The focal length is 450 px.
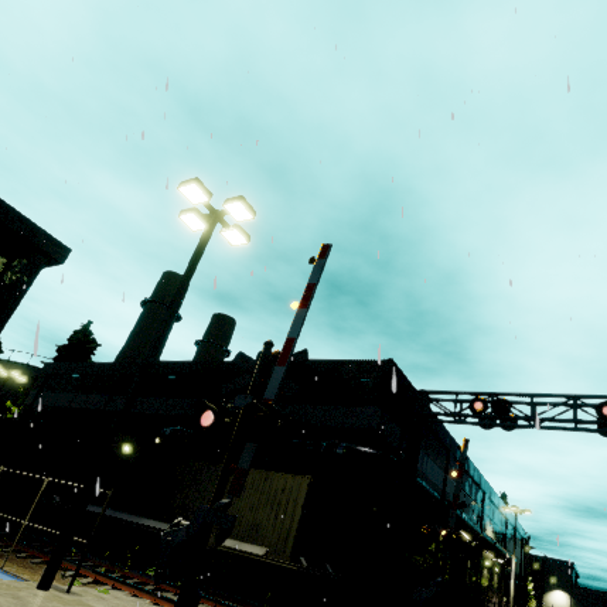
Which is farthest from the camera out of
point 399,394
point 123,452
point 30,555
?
point 399,394

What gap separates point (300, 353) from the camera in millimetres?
8530

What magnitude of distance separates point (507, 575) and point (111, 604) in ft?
153

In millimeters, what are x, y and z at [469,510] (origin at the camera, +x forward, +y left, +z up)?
(32012, -12673, -15852)

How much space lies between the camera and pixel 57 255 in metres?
19.4

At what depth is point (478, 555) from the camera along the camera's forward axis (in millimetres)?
32711

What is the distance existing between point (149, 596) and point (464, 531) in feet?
72.6

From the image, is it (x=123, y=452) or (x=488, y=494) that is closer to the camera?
(x=123, y=452)

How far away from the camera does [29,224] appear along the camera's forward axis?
18635 mm

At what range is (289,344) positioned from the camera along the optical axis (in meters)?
8.63

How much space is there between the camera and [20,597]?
305 inches

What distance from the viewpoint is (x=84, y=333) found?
43202 millimetres

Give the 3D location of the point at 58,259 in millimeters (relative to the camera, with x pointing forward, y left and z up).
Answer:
(19370, 9640, 1560)

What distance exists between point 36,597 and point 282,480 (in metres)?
8.29

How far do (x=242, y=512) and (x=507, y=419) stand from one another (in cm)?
992

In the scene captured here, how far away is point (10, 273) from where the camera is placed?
18.4 meters

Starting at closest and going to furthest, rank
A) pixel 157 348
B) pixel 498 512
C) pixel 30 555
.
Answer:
pixel 157 348 < pixel 30 555 < pixel 498 512

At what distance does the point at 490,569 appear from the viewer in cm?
3609

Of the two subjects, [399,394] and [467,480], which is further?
[467,480]

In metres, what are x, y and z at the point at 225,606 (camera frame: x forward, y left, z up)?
(11.38, 1.98, -7.99)

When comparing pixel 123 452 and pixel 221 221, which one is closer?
pixel 221 221

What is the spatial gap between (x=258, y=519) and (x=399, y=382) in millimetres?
9805

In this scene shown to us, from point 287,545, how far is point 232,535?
234 centimetres
